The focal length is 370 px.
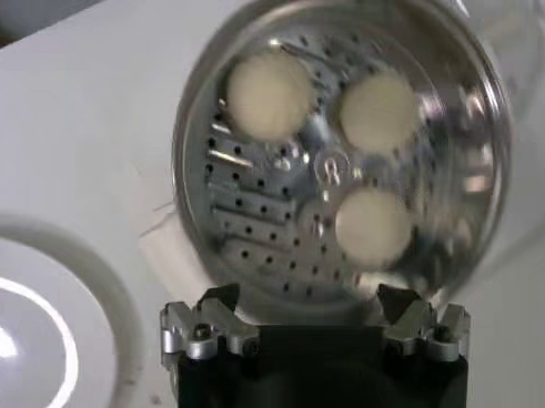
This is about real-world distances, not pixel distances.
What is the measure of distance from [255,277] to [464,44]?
11.16 inches

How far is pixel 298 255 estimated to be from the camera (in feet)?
1.204

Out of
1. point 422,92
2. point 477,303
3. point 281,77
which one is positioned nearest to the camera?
point 281,77

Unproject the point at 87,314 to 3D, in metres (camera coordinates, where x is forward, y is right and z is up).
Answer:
(0.447, -0.220, -0.132)

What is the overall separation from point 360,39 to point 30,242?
0.431 metres

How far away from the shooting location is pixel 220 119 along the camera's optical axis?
0.335 meters

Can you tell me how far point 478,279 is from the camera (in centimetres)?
59.9

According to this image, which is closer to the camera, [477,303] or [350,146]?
[350,146]

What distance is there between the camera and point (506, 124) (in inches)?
12.95

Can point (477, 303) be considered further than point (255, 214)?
Yes

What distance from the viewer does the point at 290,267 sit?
36.8 cm

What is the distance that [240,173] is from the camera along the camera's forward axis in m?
0.344

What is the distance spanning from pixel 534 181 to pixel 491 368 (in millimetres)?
332

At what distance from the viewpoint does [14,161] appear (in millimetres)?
432

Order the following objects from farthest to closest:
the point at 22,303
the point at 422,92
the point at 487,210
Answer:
the point at 22,303 → the point at 422,92 → the point at 487,210

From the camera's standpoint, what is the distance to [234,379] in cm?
13.3

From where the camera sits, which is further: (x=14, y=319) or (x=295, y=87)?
(x=14, y=319)

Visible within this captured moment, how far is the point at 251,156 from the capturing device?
0.345 meters

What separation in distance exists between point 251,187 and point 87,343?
294 mm

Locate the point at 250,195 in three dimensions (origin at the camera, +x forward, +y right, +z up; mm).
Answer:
(349, -20, 8)

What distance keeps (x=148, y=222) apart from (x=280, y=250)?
0.651 ft

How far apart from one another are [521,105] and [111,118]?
62.9 cm

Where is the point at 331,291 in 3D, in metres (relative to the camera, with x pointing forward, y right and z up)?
(0.379, 0.061, -0.091)
